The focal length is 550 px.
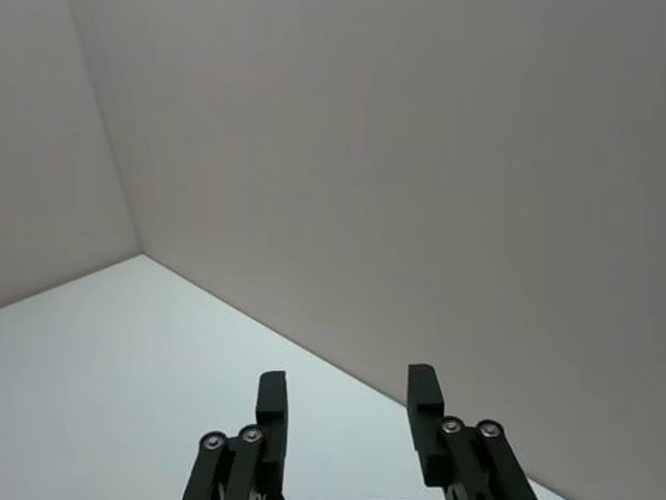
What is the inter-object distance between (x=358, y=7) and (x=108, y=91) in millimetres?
438

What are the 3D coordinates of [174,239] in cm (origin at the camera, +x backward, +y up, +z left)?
(-70.3, 1.4, 20.0)

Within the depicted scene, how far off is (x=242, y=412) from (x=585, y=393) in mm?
285

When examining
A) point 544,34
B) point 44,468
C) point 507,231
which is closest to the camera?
point 544,34

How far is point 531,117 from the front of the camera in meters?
0.279

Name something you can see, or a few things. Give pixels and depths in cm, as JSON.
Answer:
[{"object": "bare wall", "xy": [450, 100], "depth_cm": 31.2}]

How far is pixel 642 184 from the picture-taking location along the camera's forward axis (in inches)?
9.97

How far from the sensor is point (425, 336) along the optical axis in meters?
0.413

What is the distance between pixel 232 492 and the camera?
0.151 m

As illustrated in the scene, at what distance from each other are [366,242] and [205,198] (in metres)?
0.242

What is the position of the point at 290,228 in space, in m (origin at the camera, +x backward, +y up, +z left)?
(-0.494, 0.020, 0.038)

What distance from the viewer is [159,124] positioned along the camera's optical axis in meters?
0.600

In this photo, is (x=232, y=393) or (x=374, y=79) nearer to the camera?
(x=374, y=79)

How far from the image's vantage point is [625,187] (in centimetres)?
25.9

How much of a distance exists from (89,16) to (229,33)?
27.3 centimetres

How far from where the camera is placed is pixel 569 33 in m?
0.248

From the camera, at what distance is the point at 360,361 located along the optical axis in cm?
49.1

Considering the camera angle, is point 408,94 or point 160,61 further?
point 160,61
